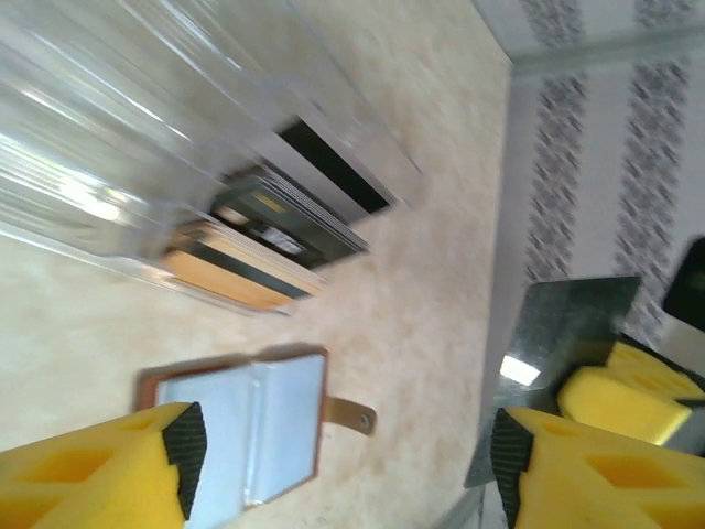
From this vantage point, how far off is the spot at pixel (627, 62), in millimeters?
~674 mm.
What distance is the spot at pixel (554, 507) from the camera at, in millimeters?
~69 mm.
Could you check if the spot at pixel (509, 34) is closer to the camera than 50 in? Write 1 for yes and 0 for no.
1
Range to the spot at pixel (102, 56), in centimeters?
~19.6 cm.
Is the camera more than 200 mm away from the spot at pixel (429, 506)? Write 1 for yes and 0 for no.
1
